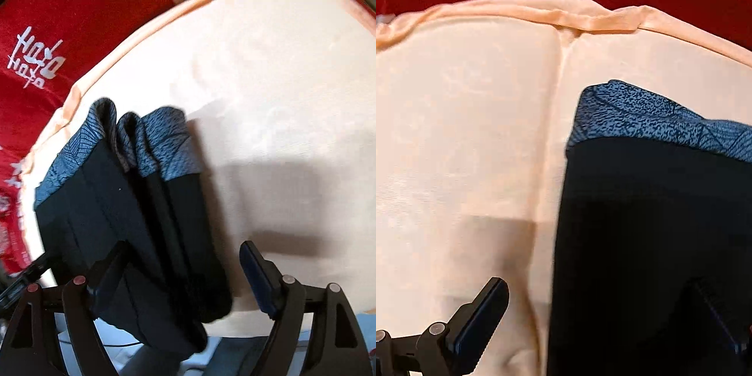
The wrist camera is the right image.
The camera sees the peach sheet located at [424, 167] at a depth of 16.8 cm.
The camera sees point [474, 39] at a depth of 21.0 cm.
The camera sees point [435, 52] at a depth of 20.1 cm.
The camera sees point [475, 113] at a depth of 18.6 cm.
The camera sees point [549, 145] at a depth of 19.1 cm.
